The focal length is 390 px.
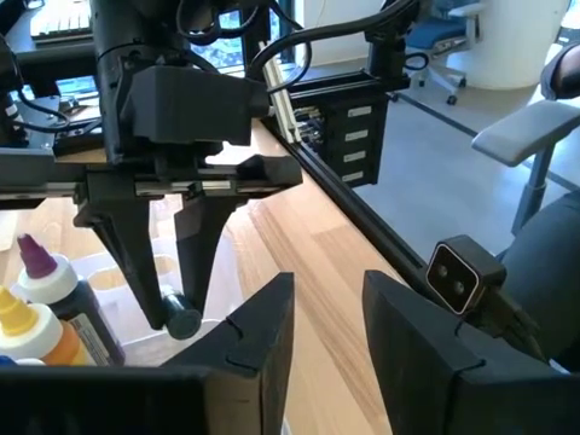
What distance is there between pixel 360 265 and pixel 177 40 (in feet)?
0.784

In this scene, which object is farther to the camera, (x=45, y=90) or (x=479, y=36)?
(x=479, y=36)

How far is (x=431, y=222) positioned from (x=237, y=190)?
5.139ft

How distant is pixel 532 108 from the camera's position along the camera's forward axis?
81.5cm

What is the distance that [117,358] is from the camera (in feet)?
0.879

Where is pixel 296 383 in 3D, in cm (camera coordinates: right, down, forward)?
(0.5, 11.6, 27.1)

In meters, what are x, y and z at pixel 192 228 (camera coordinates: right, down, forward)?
(-0.060, 0.007, 0.242)

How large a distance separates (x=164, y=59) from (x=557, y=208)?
2.157 ft

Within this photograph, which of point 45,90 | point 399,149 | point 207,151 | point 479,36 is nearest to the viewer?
point 207,151

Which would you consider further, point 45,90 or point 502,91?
point 502,91

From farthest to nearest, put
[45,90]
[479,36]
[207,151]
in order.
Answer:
[479,36], [45,90], [207,151]

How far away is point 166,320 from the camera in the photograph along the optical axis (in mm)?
222

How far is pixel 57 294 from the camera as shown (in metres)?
0.216

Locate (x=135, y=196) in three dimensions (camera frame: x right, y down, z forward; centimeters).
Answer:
(-8.3, -1.1, 20.9)

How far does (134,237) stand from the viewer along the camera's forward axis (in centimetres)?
21.0

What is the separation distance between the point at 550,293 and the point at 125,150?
1.925ft

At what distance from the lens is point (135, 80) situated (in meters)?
0.192

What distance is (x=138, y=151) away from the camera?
211 millimetres

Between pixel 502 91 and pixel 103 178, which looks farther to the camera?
pixel 502 91

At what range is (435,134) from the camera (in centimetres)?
236.0

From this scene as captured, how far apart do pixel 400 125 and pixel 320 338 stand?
238.0cm

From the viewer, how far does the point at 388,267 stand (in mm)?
360

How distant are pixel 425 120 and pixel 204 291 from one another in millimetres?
2573
